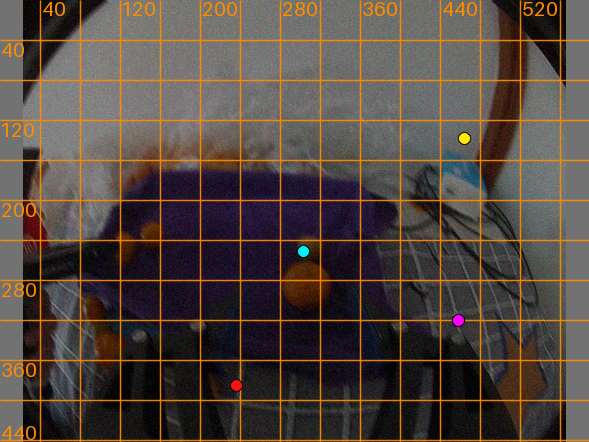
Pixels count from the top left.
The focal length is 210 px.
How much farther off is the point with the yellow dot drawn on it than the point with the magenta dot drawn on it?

approx. 174 mm

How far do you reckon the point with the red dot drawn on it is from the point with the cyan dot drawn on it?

approx. 137 mm

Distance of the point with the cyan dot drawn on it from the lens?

approx. 201 mm

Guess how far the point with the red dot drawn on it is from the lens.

approx. 130 mm

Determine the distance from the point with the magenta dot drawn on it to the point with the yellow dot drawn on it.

approx. 411 mm

